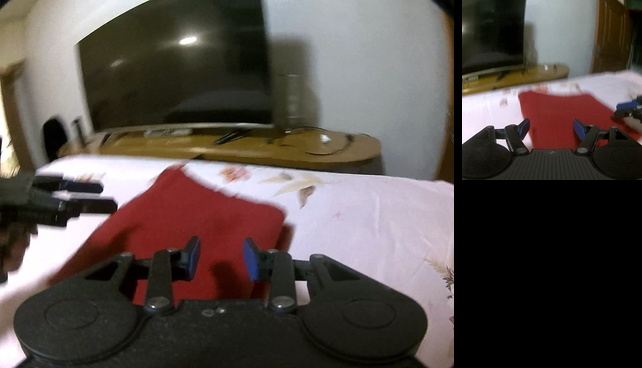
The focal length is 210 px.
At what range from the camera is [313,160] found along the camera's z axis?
0.67m

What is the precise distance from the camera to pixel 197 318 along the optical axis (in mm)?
50

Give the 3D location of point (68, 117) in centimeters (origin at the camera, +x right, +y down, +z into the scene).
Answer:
(-151.8, -73.9, 158.5)

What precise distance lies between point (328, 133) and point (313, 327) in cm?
102.1

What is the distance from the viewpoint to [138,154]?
3.110 feet

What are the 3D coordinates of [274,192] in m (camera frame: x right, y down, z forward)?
(0.092, 0.003, 0.355)

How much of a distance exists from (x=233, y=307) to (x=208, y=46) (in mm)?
930

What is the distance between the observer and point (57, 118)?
164.6 cm

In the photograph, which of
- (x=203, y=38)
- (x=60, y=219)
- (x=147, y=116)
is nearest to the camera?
(x=60, y=219)

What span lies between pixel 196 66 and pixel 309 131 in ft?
2.00

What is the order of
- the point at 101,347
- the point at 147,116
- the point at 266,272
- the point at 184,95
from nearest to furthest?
the point at 101,347 < the point at 266,272 < the point at 184,95 < the point at 147,116

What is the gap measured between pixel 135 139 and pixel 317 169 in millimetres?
940

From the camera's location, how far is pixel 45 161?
2.08m

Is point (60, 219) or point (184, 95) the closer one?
point (60, 219)

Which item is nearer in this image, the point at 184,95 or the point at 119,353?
the point at 119,353

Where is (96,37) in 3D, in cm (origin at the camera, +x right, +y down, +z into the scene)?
(-72.9, -90.9, 81.6)

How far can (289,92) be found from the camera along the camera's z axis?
0.83 m

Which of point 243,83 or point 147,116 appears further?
point 147,116

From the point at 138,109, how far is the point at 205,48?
500 millimetres

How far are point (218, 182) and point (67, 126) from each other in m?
2.12

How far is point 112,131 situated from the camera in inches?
45.68

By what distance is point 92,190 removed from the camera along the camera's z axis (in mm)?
263

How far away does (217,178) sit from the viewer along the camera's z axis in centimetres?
41.9
